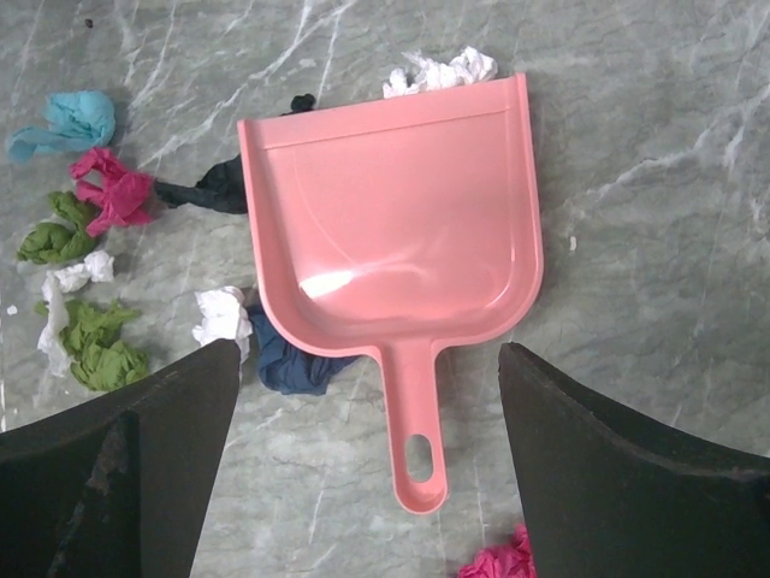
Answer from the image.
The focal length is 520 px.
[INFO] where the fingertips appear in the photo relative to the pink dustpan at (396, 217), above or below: Below.
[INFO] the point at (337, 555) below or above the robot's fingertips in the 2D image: Below.
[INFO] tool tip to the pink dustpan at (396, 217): 14 cm.
